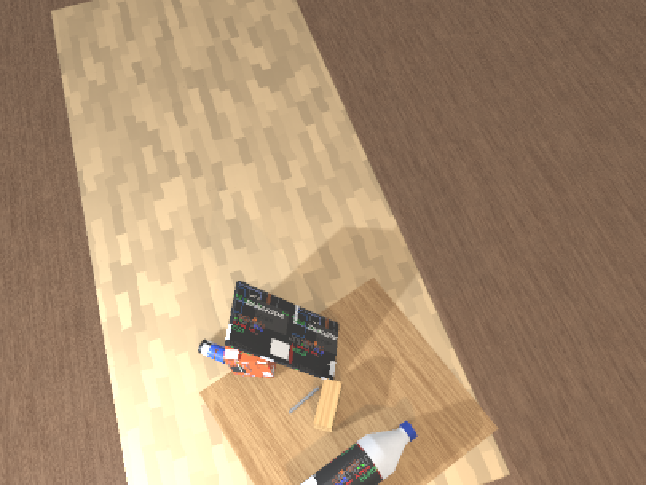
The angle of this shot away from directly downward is 29 deg.
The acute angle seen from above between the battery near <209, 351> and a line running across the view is 23 deg.
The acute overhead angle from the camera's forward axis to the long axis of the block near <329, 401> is 17 deg.
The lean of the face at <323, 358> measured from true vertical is 45 deg.
